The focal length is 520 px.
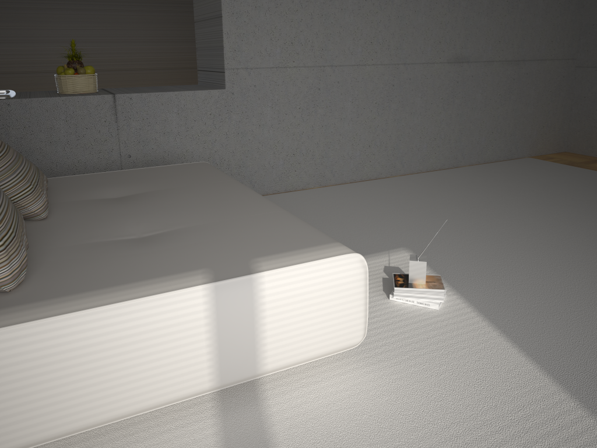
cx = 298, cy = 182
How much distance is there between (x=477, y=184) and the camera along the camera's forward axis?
5.21m

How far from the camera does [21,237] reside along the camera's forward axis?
1.98 m

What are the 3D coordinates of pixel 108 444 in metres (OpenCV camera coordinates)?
(-0.66, 0.91, 1.80)

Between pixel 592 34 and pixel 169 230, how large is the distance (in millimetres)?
6030

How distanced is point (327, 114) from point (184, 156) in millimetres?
1466

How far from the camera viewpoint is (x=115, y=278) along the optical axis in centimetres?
190

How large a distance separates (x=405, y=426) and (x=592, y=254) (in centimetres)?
221

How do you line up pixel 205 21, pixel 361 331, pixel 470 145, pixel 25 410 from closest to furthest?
pixel 25 410
pixel 361 331
pixel 205 21
pixel 470 145

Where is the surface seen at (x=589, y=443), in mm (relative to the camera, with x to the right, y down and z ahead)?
(999, 894, 1771)

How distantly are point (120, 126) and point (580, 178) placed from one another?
4.56 metres

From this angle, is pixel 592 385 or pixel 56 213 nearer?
pixel 592 385

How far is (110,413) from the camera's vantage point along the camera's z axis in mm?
1750

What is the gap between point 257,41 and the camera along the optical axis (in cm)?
458

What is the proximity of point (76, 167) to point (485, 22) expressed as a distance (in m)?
4.48

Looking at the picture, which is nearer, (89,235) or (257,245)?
(257,245)

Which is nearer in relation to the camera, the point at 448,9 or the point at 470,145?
the point at 448,9

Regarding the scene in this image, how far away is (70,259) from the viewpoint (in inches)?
82.0

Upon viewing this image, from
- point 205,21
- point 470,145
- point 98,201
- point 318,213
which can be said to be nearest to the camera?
point 98,201

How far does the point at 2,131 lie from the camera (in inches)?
151

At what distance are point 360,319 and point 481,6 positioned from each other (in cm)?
461

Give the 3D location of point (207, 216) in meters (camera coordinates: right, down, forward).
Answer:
(-0.46, 0.17, 2.60)

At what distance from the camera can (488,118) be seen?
19.8 feet

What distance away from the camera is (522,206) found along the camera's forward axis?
175 inches
